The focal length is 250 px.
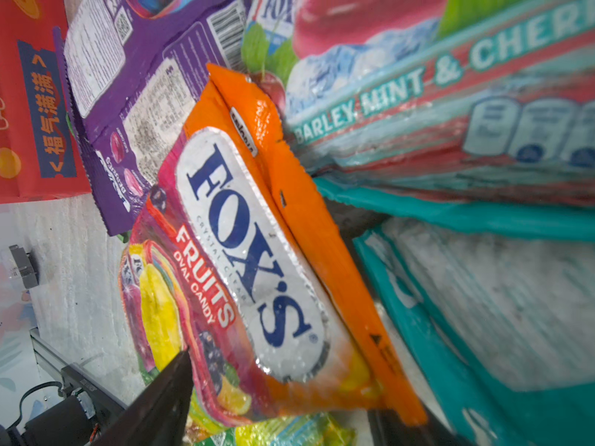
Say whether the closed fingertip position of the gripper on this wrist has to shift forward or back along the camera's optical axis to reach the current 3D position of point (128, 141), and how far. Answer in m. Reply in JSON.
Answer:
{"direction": "forward", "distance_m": 0.049}

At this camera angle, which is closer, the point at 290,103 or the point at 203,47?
the point at 290,103

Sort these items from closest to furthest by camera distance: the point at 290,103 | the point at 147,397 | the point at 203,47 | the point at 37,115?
the point at 147,397
the point at 290,103
the point at 203,47
the point at 37,115

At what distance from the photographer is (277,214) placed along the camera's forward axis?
0.248 ft

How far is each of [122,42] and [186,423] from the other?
16.6cm

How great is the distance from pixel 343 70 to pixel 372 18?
1.2 centimetres

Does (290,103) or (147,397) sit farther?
(290,103)

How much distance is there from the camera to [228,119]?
8.8cm

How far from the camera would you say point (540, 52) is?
0.054m

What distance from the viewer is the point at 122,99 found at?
136mm

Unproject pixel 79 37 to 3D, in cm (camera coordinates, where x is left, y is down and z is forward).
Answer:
(13.2, -10.5, 14.1)

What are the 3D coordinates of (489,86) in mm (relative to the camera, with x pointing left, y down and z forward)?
(-41, -28, 58)

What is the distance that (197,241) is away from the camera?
0.094 m

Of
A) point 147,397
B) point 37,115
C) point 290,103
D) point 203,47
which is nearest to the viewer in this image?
point 147,397

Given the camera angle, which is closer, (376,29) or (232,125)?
(376,29)

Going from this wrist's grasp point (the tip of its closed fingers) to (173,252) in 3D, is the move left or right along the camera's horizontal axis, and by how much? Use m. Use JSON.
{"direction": "left", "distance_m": 0.045}

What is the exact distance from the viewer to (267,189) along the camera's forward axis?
7.9 cm

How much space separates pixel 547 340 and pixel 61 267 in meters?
0.466

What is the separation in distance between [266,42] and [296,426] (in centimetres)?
15.8

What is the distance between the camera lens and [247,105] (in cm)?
8.6

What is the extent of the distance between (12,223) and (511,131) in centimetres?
74.7

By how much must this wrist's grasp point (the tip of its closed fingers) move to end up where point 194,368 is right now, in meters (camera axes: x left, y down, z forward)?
(0.035, 0.007, 0.008)

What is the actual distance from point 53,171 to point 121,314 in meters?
0.143

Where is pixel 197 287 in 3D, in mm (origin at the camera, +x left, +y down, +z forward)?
(40, 24, 96)

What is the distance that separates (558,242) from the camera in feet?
0.222

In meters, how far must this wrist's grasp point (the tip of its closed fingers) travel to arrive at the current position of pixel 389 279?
0.053

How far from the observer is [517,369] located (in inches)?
2.91
